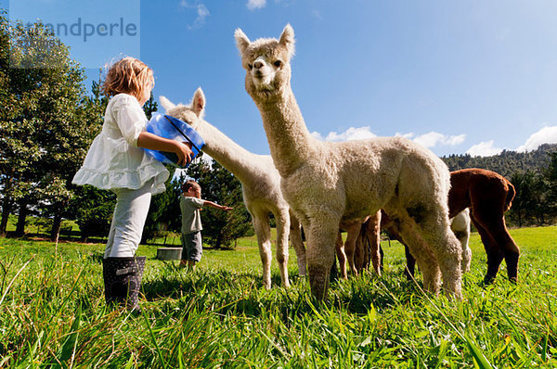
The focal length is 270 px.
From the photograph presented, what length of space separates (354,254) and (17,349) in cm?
471

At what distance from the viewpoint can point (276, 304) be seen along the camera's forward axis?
2.39 m

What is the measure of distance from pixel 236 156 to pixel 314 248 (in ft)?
7.20

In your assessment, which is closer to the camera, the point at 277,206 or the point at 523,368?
the point at 523,368

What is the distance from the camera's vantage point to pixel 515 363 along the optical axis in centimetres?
126

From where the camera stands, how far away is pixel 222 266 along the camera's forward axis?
251 inches

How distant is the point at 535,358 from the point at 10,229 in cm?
3317

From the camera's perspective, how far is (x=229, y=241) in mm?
24875

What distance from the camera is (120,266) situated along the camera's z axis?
83.3 inches

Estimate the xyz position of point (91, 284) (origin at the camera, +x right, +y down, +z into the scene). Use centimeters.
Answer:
(-164, 87, 238)

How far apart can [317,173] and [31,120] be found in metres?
23.5

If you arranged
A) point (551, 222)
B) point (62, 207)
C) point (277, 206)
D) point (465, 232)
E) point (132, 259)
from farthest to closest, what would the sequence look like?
1. point (551, 222)
2. point (62, 207)
3. point (465, 232)
4. point (277, 206)
5. point (132, 259)

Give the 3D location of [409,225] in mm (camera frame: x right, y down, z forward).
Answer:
(1401, 441, 2895)

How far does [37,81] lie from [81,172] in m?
25.3

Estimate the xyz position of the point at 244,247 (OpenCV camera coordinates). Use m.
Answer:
(-3.45, 6.38, 27.61)

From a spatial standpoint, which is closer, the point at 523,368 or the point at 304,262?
the point at 523,368

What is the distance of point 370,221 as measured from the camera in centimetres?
463

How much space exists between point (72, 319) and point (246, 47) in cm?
235

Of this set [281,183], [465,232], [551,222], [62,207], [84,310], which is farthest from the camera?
[551,222]

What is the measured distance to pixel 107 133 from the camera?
240cm

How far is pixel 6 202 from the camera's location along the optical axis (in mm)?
18172

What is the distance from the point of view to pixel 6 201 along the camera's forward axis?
59.0ft

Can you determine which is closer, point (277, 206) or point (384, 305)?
point (384, 305)
